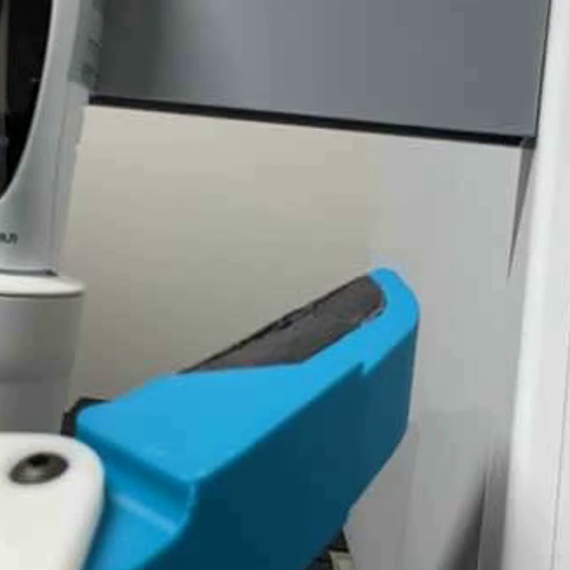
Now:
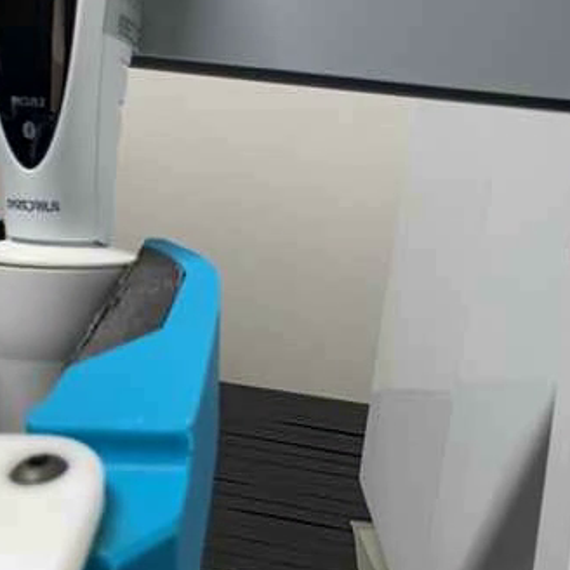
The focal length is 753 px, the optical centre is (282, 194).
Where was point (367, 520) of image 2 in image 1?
[345, 551]
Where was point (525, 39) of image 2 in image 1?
[454, 77]
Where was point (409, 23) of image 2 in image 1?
[349, 63]
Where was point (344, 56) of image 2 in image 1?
[290, 93]
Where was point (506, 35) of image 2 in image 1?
[437, 74]
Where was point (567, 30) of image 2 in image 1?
[491, 69]
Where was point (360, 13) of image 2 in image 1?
[304, 53]
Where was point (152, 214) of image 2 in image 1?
[137, 249]
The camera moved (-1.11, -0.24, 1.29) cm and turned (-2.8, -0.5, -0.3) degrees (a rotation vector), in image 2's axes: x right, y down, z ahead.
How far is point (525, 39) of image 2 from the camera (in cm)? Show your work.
Same point in image 1: (454, 77)
Lens distortion: small
With the camera's turn undone = (454, 77) rotated by (2.8, 0.5, 0.3) degrees = (463, 40)
Parallax in x = 463 - 525 = -62 px
Pixels from centre = 463 - 282 = 181 px
Depth = (focal length * move right - pixels from centre * move ahead) / parallax = (753 * (-1.11) - 181 * 1.29) / (-62) = (-835.83 - 233.49) / (-62) = -1069.32 / (-62) = 17.2 cm
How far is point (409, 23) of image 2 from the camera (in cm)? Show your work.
Same point in image 1: (349, 63)
Lens distortion: small
With the camera's turn undone = (349, 63) rotated by (2.8, 0.5, 0.3) degrees = (357, 25)
Parallax in x = 357 - 409 = -52 px
Pixels from centre = 357 - 282 = 75 px
Depth = (focal length * move right - pixels from centre * move ahead) / parallax = (753 * (-1.11) - 75 * 1.29) / (-52) = (-835.83 - 96.75) / (-52) = -932.58 / (-52) = 17.9 cm
